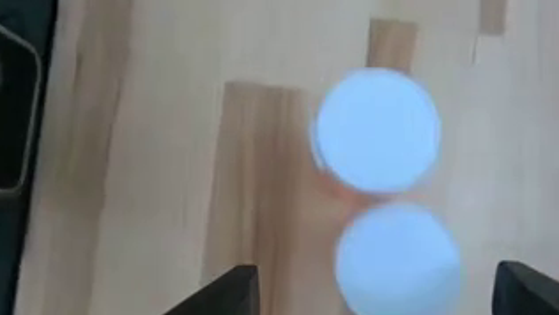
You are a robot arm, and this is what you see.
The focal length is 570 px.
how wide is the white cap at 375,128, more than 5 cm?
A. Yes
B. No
B
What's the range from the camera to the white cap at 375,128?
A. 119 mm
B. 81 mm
A
